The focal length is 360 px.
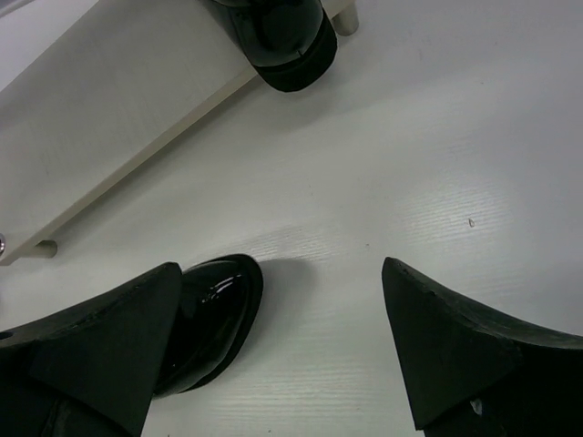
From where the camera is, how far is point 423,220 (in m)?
0.32

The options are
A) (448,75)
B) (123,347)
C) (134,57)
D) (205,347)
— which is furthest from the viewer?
(134,57)

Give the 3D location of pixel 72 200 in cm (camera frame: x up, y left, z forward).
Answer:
(2.2, 23.4, 37.8)

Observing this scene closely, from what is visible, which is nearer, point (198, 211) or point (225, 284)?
point (225, 284)

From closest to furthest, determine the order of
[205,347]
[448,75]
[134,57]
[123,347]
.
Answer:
[123,347] < [205,347] < [448,75] < [134,57]

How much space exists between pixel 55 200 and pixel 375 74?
36.3 cm

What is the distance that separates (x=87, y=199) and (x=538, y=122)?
17.32 inches

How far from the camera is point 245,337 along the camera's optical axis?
1.083 feet

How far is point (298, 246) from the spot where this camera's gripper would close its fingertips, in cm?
21.0

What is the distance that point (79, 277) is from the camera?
0.44 meters

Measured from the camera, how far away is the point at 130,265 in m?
0.42

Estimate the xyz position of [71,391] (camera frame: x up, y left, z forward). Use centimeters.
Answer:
(-3.6, 4.7, 7.6)

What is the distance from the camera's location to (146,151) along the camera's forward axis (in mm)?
360

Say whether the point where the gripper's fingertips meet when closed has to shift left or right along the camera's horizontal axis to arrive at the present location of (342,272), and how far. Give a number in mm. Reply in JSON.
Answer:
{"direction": "right", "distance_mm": 51}

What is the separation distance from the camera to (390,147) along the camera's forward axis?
34.2 cm

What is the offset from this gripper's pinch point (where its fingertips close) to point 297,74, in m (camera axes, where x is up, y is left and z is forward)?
(0.137, -0.008, 0.139)

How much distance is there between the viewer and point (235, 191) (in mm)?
389

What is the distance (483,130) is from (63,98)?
1.445ft

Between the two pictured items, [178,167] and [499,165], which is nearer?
[499,165]

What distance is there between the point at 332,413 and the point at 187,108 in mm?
317

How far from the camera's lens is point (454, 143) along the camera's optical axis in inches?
12.73

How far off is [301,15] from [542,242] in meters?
0.26

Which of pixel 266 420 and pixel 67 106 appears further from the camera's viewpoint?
pixel 67 106

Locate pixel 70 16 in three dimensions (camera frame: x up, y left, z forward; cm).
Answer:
(29.0, 31.6, 50.5)

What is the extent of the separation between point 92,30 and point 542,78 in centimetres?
46.2

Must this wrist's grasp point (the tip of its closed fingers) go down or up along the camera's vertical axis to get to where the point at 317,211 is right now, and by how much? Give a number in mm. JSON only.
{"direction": "up", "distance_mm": 29}

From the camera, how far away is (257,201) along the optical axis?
0.38 m
